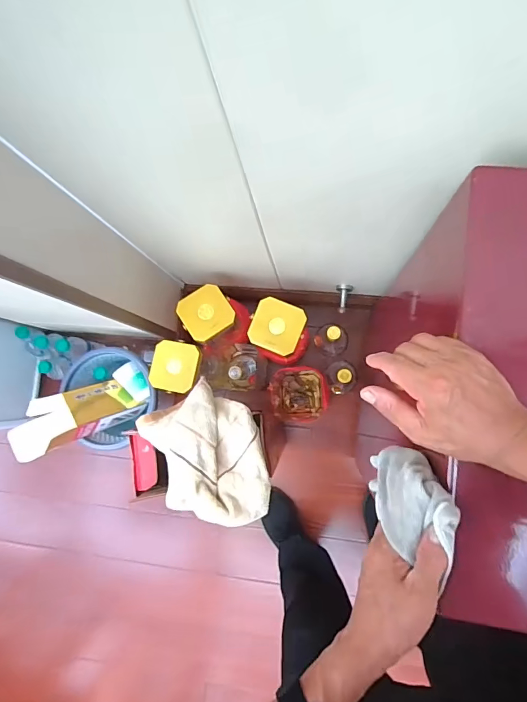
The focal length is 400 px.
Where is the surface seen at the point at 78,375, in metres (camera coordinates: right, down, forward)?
(-0.487, 0.065, 1.052)

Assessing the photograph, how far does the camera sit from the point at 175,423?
72.4 cm

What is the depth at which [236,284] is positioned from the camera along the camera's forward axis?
111.4cm

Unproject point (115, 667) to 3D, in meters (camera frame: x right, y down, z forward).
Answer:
(-0.619, 1.319, 1.662)

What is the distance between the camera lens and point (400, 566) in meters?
0.349

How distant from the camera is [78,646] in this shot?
165.1 centimetres

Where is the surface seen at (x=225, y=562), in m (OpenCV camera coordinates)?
(-0.199, 1.101, 2.079)

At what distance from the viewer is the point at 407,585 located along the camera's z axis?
0.332 metres

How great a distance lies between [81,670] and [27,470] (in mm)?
837

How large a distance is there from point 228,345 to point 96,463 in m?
0.969

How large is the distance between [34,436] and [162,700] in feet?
4.918

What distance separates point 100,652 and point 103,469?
74.8cm

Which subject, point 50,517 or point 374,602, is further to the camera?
point 50,517

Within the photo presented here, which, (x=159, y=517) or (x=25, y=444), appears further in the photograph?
(x=159, y=517)

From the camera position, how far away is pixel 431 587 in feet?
1.085

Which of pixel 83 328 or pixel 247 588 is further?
pixel 247 588

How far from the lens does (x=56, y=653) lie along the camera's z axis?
1.619m

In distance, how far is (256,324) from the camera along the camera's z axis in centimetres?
91.9

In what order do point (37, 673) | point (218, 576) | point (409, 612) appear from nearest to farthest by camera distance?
1. point (409, 612)
2. point (37, 673)
3. point (218, 576)

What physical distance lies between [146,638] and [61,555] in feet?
1.733

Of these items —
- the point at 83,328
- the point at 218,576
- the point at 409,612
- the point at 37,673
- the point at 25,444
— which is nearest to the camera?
the point at 409,612

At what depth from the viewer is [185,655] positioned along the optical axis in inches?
70.33

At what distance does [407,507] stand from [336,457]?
2.948 ft
